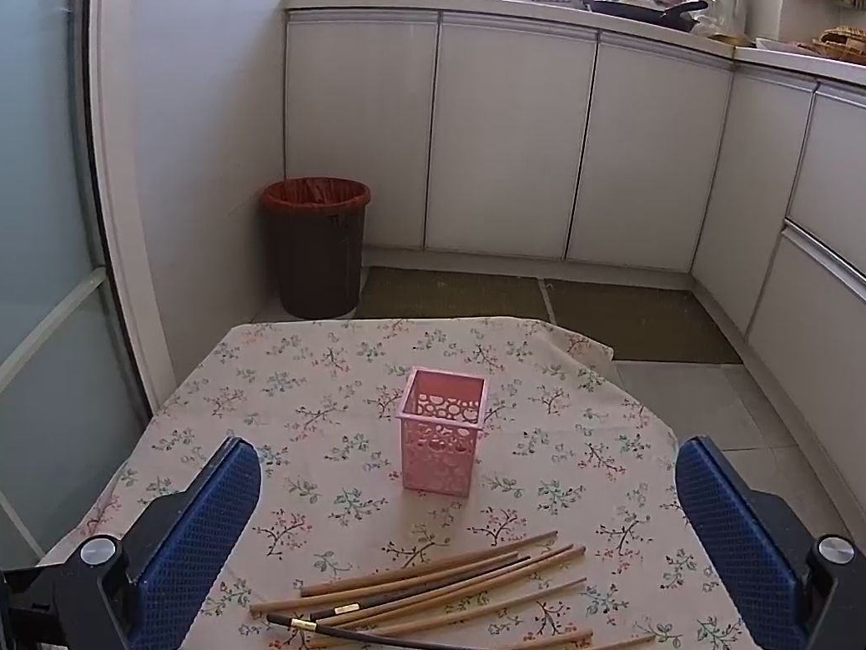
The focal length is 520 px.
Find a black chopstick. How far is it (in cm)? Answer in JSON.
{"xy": [278, 619], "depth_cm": 33.1}
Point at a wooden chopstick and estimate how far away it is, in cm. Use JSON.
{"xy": [361, 581], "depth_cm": 37.7}
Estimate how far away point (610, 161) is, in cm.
130.4
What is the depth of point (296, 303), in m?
1.21
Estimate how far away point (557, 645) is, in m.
0.34
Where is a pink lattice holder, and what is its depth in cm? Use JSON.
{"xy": [430, 457], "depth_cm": 45.5}
